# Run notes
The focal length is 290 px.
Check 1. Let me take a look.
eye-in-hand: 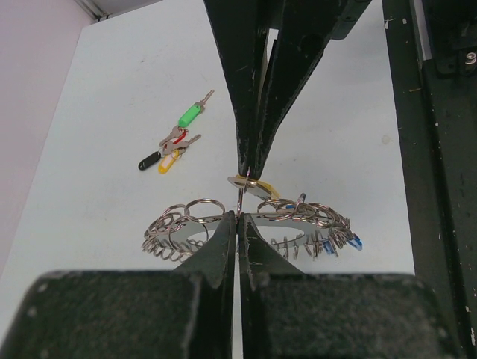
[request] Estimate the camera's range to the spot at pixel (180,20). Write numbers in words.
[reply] sixty-three centimetres
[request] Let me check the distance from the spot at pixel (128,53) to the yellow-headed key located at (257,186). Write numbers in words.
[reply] sixty-three centimetres
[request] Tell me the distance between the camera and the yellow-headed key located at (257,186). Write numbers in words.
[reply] seventeen centimetres
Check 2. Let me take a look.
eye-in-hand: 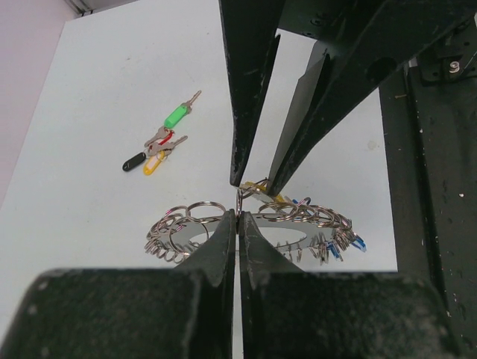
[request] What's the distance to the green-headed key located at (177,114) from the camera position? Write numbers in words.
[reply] fifty centimetres
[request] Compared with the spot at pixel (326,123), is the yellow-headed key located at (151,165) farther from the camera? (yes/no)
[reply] yes
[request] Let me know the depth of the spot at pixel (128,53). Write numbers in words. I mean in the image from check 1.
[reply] sixty-six centimetres
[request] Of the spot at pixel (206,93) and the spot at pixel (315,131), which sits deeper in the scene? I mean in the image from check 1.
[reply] the spot at pixel (206,93)
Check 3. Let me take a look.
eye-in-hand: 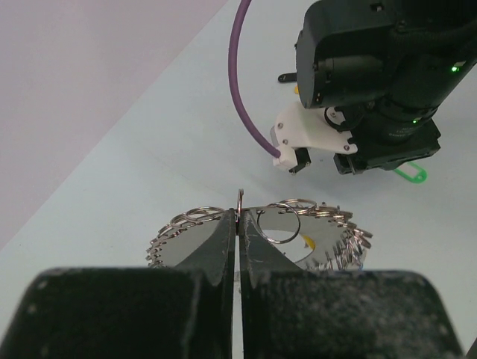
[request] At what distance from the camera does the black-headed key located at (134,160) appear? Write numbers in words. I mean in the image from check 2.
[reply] fifty centimetres
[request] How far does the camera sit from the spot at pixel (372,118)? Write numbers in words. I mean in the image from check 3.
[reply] twenty-six centimetres
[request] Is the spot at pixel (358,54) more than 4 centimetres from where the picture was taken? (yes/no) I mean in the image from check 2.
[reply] yes
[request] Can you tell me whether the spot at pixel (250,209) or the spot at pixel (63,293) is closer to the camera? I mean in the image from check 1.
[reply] the spot at pixel (63,293)
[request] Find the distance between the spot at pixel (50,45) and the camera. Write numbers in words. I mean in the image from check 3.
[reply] fifty centimetres
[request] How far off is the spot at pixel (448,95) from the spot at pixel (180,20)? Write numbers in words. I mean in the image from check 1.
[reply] fifty-three centimetres
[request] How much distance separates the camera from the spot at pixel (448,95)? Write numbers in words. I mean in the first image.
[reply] thirty-six centimetres
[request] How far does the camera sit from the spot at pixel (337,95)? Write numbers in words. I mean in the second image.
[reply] ten centimetres
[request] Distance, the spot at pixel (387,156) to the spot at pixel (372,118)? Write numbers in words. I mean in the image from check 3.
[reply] four centimetres
